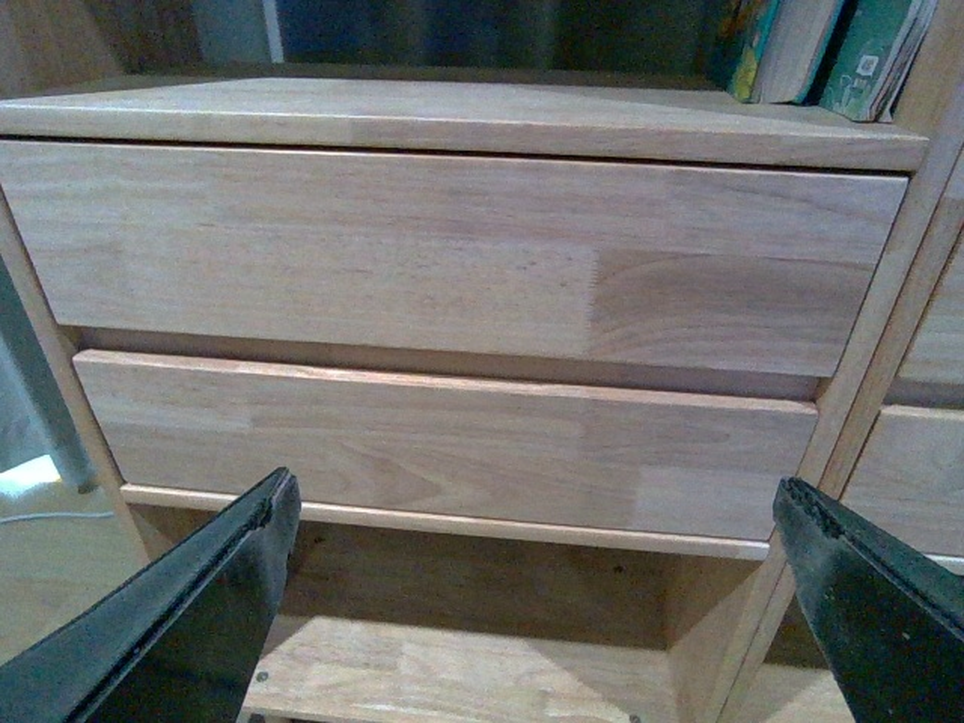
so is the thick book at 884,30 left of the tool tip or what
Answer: No
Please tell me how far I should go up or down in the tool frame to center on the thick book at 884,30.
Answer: 6.6 centimeters up
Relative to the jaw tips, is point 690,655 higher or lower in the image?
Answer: Lower
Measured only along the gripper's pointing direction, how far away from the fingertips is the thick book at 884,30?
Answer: 31.5 centimeters
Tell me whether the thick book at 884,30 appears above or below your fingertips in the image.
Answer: Above
